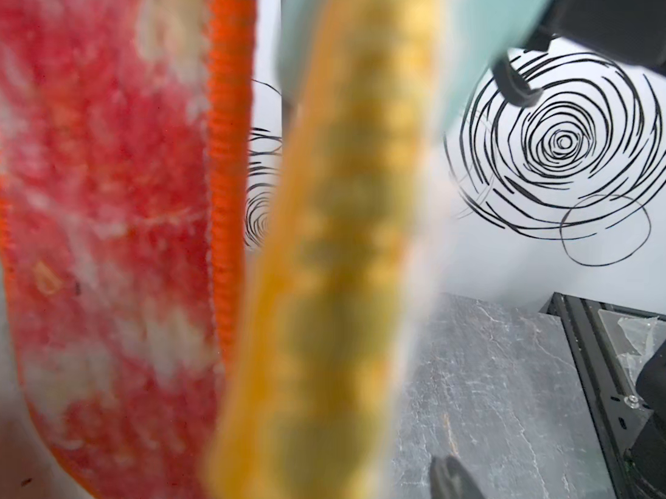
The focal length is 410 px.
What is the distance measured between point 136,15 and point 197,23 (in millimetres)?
13

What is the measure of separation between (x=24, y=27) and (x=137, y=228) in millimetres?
44

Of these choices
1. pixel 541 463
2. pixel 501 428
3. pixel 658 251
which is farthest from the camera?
pixel 658 251

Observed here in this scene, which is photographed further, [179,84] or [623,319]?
[623,319]

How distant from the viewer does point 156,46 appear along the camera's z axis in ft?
0.27

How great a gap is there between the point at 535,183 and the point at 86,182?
63.1 cm

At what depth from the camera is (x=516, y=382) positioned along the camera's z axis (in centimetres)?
50.8

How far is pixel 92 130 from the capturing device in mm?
93

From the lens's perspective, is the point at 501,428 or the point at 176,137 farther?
the point at 501,428

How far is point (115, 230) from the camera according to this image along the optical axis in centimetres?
10.0

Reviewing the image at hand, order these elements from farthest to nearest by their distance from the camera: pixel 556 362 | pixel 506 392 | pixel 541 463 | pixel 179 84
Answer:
pixel 556 362 > pixel 506 392 > pixel 541 463 > pixel 179 84

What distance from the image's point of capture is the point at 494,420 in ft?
1.51

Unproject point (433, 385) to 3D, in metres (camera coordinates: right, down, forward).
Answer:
(0.125, 0.157, 0.499)

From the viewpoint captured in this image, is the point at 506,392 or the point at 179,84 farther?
the point at 506,392

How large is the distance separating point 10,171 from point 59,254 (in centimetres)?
2.1

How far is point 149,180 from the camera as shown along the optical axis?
0.312 feet

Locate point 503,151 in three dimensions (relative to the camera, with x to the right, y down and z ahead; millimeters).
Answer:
(256, -137, 600)

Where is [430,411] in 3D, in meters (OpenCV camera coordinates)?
(0.113, 0.175, 0.467)

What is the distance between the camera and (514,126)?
580 millimetres

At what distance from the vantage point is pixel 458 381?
1.657 feet

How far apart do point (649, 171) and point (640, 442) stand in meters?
0.35

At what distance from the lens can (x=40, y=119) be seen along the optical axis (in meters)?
0.09

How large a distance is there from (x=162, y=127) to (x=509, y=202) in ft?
2.05
